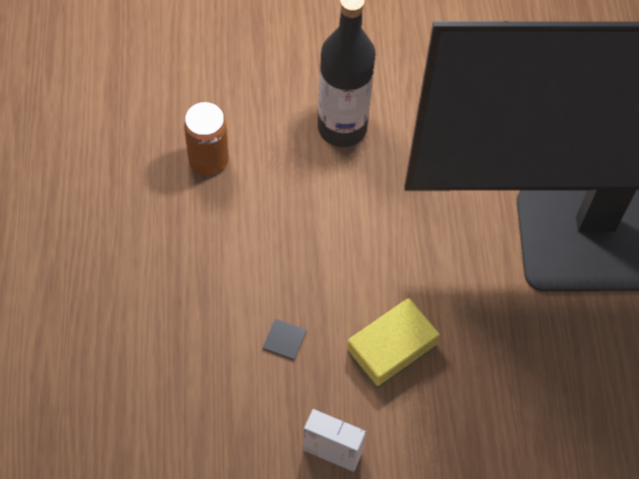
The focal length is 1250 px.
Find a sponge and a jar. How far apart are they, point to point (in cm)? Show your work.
Sponge: at (392, 342), depth ≈ 168.6 cm
Jar: at (206, 139), depth ≈ 175.2 cm
Offset across the image ≈ 38.0 cm
Depth offset = 175.2 - 168.6 = 6.6 cm
Straight-line distance = sqrt(offset across the image^2 + depth offset^2) = sqrt(38.0^2 + 6.6^2) = 38.6 cm
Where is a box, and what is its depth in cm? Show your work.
Location: (333, 440)
Edge pixels: (305, 428), (362, 452)
Size in pixels = sqrt((362 - 305)^2 + (452 - 428)^2) = 62 px
Actual size ≈ 7.9 cm
Distance from the camera = focal length * actual size / size in pixels = 1250 * 7.9 / 62 = 159.3 cm
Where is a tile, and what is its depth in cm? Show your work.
Location: (284, 339)
Edge pixels: (269, 333), (299, 345)
Size in pixels = sqrt((299 - 269)^2 + (345 - 333)^2) = 32 px
Actual size ≈ 4.6 cm
Distance from the camera = focal length * actual size / size in pixels = 1250 * 4.6 / 32 = 179.7 cm
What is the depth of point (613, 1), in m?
2.01
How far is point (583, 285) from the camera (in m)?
1.76
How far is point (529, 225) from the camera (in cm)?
180.8
